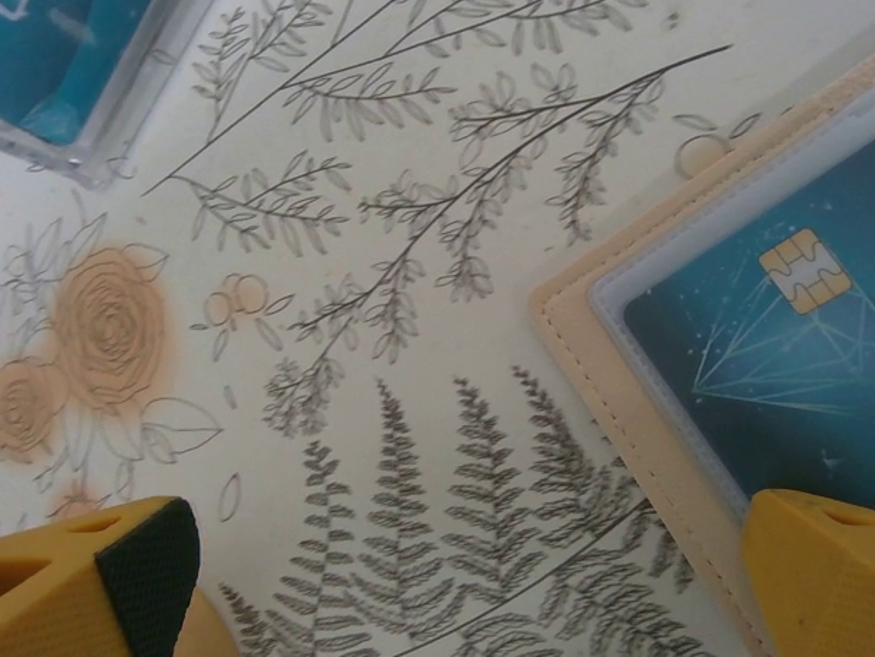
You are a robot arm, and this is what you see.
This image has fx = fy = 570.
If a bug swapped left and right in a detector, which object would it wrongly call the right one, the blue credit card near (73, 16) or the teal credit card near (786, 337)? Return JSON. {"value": "the blue credit card"}
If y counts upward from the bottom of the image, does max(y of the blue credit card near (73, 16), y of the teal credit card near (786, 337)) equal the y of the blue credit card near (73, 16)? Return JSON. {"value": "yes"}
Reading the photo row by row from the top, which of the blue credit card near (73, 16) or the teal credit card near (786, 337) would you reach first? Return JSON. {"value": "the blue credit card"}
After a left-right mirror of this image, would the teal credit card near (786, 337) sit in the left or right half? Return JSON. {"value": "left"}
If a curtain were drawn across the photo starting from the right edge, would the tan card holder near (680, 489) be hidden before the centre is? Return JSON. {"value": "yes"}
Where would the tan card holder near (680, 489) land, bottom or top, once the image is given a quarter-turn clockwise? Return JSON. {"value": "bottom"}
